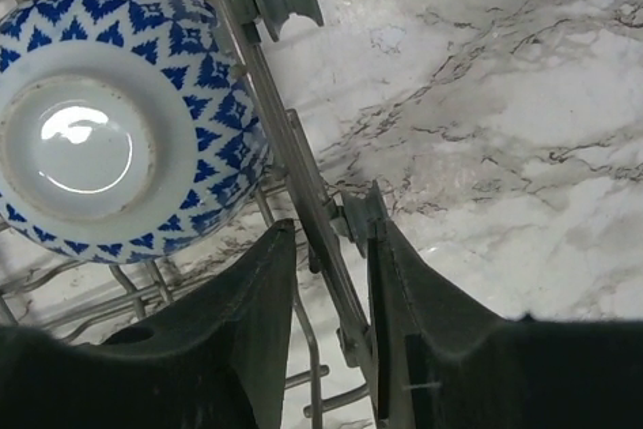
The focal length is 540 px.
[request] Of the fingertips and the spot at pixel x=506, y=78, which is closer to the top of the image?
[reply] the spot at pixel x=506, y=78
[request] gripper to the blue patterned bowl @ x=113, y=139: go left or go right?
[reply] left
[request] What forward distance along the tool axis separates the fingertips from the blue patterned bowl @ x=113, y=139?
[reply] 3 cm
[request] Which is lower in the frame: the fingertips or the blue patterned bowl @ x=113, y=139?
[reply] the fingertips
